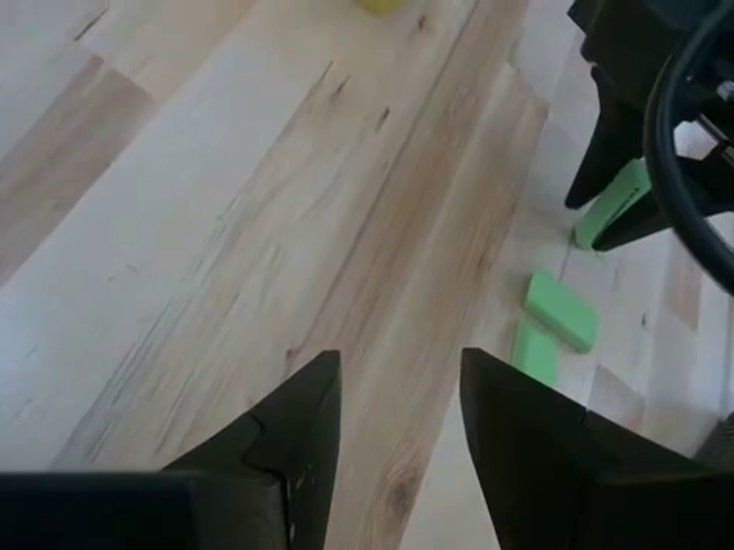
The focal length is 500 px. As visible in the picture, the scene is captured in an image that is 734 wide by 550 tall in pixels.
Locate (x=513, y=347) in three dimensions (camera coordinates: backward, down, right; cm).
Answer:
(-26.0, 3.8, 7.6)

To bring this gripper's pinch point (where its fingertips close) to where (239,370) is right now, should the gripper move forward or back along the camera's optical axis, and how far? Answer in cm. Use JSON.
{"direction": "forward", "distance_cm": 7.8}

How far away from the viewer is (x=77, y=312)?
166 mm

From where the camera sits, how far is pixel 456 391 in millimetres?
235

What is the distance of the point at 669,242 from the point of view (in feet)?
1.190

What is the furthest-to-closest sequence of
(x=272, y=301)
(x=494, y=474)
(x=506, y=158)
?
(x=506, y=158) → (x=272, y=301) → (x=494, y=474)

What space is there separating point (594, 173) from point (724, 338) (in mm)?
194

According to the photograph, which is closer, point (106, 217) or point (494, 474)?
point (494, 474)

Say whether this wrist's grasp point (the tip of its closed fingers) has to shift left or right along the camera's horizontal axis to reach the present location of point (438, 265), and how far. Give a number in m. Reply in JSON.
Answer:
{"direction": "right", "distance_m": 0.027}

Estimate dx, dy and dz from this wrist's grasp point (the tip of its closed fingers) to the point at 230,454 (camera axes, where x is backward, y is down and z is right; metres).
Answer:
(0.049, 0.002, -0.026)

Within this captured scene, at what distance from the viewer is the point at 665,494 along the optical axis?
0.151 ft

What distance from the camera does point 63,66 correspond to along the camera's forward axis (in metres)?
0.184

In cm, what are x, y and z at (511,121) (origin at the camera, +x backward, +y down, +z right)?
(-30.7, -9.5, 8.9)

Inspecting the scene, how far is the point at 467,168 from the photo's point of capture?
0.277m

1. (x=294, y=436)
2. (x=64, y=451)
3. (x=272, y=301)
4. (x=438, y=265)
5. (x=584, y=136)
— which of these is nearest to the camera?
(x=294, y=436)

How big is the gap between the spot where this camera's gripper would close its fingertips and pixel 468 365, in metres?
0.015

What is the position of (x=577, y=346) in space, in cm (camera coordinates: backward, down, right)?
(-28.0, 4.0, 11.9)

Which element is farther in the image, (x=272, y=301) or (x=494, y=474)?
(x=272, y=301)

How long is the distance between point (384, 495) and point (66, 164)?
0.580 ft

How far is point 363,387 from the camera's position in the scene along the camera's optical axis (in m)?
0.212

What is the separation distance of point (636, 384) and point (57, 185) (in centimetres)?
32.0

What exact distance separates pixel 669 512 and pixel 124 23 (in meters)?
0.235

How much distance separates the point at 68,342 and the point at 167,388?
36 mm

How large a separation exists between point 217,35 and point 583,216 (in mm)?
234

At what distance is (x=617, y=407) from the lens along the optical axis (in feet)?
0.946

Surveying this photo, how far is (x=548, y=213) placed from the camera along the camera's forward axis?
0.991 feet

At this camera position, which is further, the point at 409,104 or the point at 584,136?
the point at 584,136
